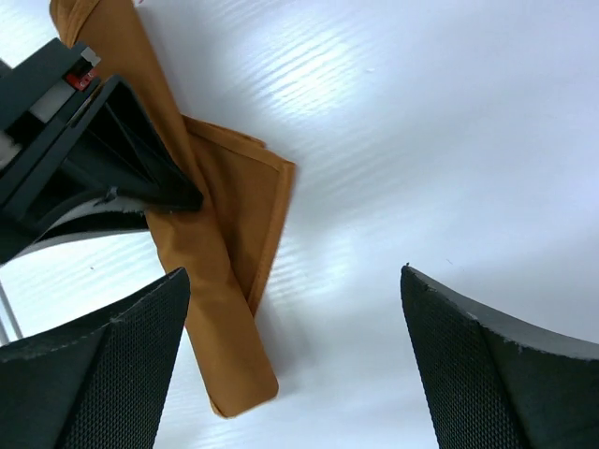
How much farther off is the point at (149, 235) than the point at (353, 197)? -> Around 0.040 m deeper.
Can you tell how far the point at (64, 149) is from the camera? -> The camera is 0.121 m from the point at (64, 149).
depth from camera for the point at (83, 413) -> The camera is 0.078 m from the point at (83, 413).
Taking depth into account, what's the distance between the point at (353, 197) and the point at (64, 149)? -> Around 0.135 m, point to point.
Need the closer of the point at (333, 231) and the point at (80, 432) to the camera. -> That's the point at (80, 432).
